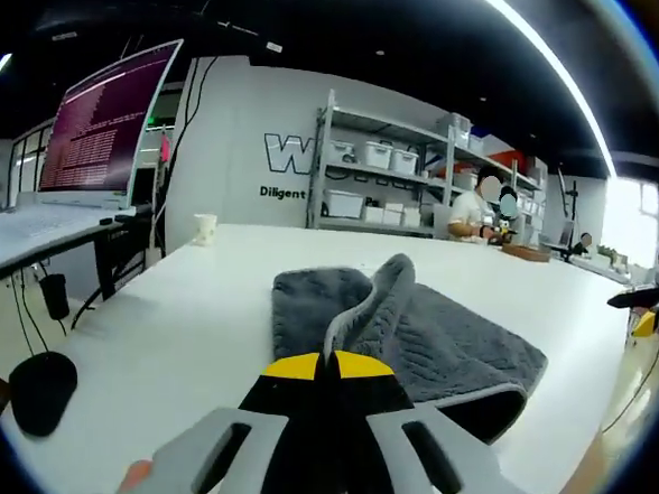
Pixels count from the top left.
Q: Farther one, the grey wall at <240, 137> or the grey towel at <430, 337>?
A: the grey wall
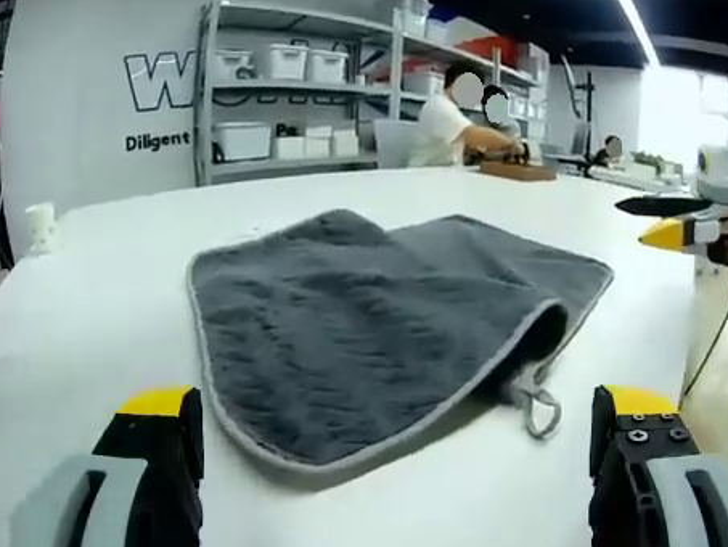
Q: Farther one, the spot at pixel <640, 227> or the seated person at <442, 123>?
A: the seated person at <442, 123>
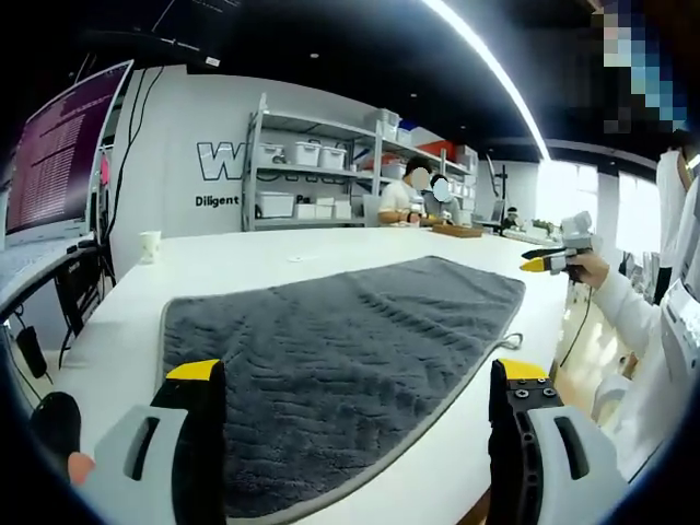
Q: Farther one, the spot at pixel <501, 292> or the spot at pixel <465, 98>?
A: the spot at pixel <465, 98>
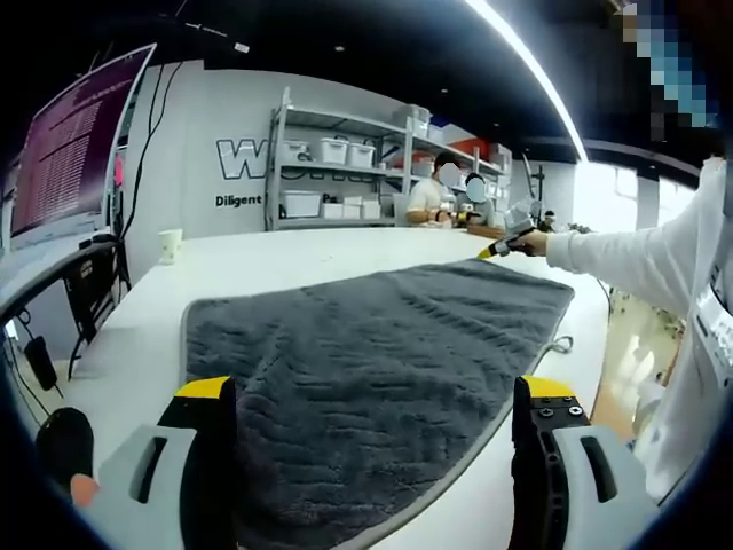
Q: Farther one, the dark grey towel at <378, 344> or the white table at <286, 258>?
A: the white table
